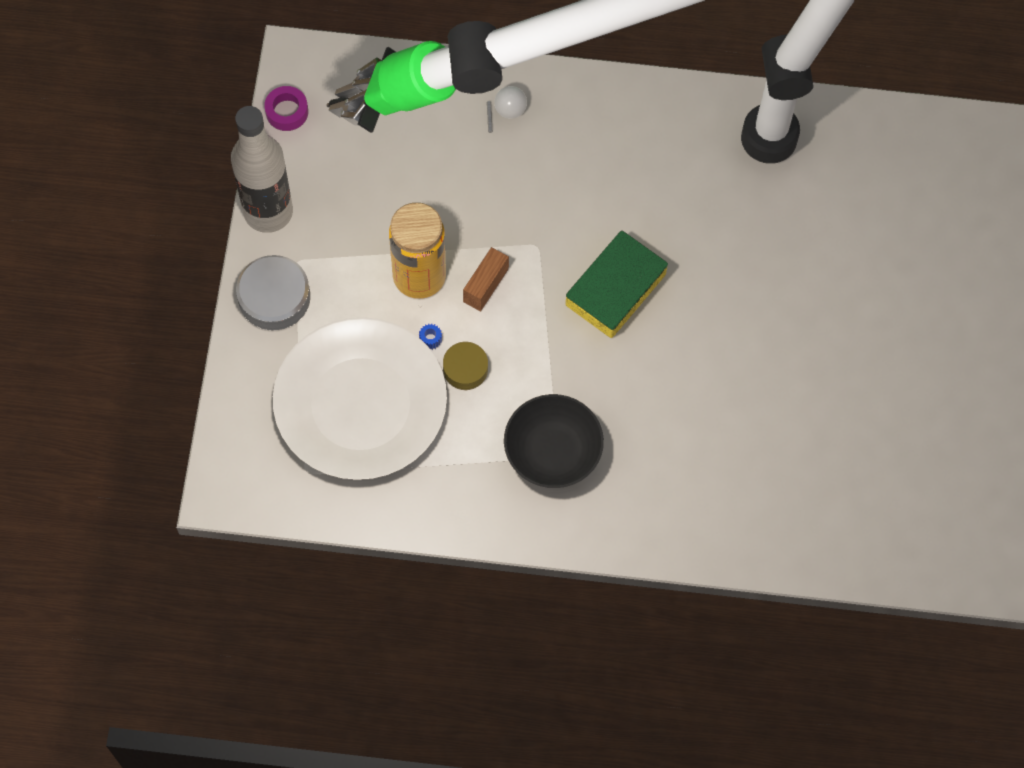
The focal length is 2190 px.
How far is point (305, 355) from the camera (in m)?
2.55
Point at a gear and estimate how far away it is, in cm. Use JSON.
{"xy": [432, 331], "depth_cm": 256.8}
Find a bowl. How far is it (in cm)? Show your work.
Position in the image: (553, 441)
Edges: (504, 441), (603, 441)
Span in the image = 603 - 504 = 99 px
Physical span ~ 11.3 cm
Distance = focal length * physical span / span in the image = 2190 * 11.3 / 99 = 250.0 cm
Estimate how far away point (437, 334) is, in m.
2.56
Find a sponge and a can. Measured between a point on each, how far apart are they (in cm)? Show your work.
Sponge: at (616, 284), depth ~ 257.0 cm
Can: at (273, 292), depth ~ 255.6 cm
Gap across the image ~ 40.1 cm
Depth gap = 257.0 - 255.6 = 1.4 cm
Straight-line distance = sqrt(gap across the image**2 + depth gap**2) = sqrt(40.1**2 + 1.4**2) = 40.1 cm
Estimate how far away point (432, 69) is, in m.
2.31
